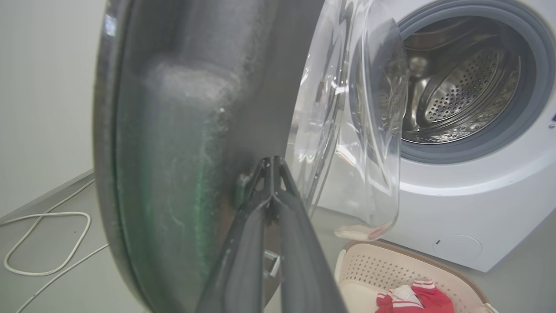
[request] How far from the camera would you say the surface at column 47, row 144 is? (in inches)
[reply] 25.2 inches
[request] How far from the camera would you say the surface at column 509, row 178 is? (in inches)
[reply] 17.6 inches
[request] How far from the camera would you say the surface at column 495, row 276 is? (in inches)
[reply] 23.5 inches
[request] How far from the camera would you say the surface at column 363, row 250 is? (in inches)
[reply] 20.4 inches
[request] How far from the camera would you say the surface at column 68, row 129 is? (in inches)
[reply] 26.6 inches
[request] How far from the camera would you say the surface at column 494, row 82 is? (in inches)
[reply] 16.4 inches
